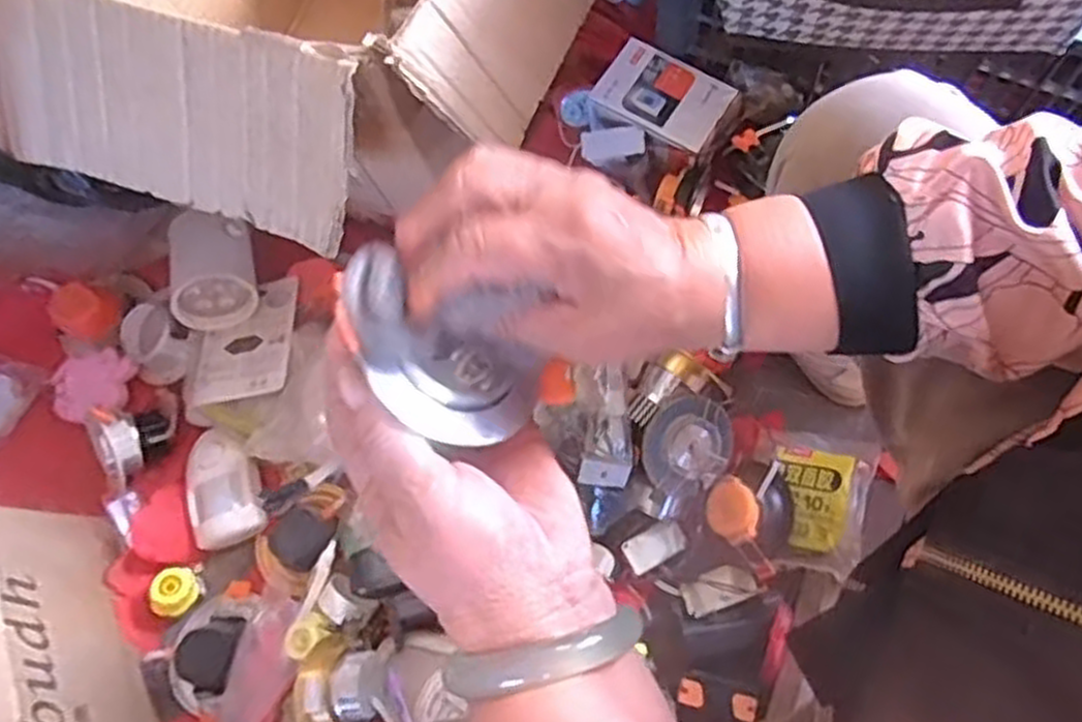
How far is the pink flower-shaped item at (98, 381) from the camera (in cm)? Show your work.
Endpoints: (50, 380), (131, 380)
True size ~ 8.0 cm
Apparent size = 131 - 50 = 81 px
Focal length ~ 810 px
Distance from the camera = focal length * true size / apparent size = 810 * 8.0 / 81 = 80.0 cm
